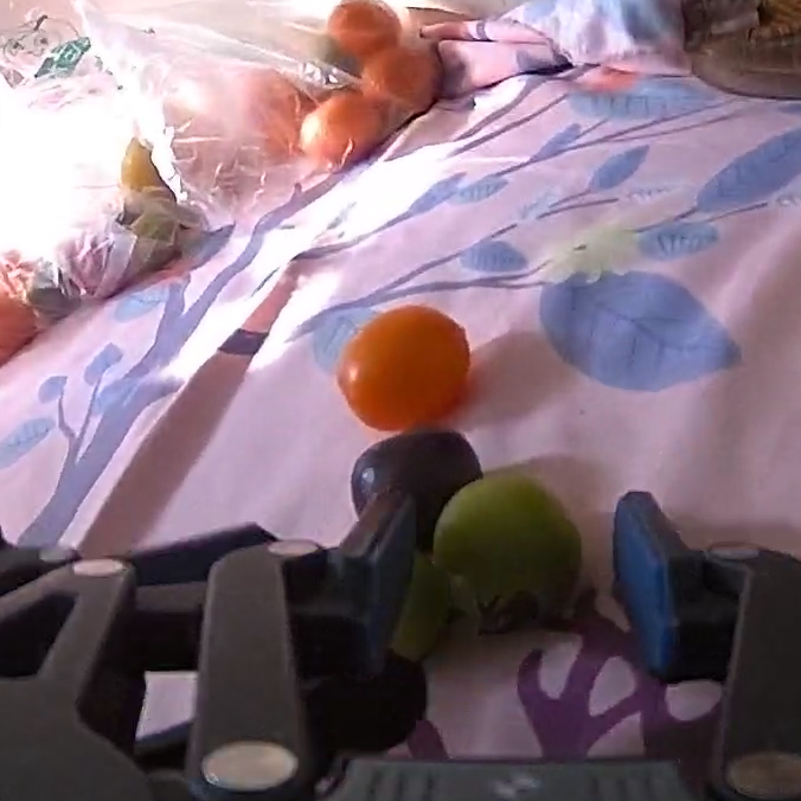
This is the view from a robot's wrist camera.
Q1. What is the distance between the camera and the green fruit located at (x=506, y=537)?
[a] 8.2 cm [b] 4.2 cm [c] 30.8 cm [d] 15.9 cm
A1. d

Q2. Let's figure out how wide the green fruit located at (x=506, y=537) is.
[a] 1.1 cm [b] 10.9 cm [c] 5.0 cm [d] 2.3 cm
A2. d

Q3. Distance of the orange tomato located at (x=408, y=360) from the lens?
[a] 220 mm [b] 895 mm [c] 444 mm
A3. a

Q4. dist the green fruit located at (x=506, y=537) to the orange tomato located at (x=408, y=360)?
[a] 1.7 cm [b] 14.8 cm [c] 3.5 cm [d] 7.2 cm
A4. d

